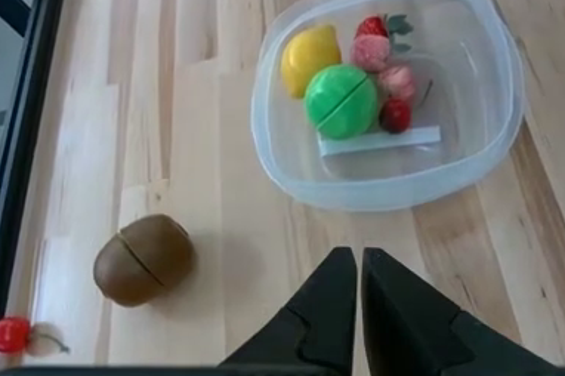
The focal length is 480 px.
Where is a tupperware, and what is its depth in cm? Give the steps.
Location: (454, 46)
Edges: (252, 130), (520, 59)
Apparent size = sqrt((520 - 252)^2 + (130 - 59)^2) = 277 px
Real size ≈ 18.8 cm
Depth = focal length * real size / apparent size = 480 * 18.8 / 277 = 32.6 cm
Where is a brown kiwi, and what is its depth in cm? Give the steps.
Location: (145, 258)
Edges: (97, 286), (187, 235)
Apparent size = sqrt((187 - 97)^2 + (286 - 235)^2) = 103 px
Real size ≈ 6.4 cm
Depth = focal length * real size / apparent size = 480 * 6.4 / 103 = 29.8 cm
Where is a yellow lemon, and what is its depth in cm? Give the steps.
Location: (312, 52)
Edges: (283, 80), (335, 34)
Apparent size = sqrt((335 - 283)^2 + (80 - 34)^2) = 69 px
Real size ≈ 5.0 cm
Depth = focal length * real size / apparent size = 480 * 5.0 / 69 = 34.8 cm
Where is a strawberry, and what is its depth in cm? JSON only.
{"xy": [371, 27], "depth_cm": 34.2}
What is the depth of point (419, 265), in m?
0.30
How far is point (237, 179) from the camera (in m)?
0.35
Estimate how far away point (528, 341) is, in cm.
26.3
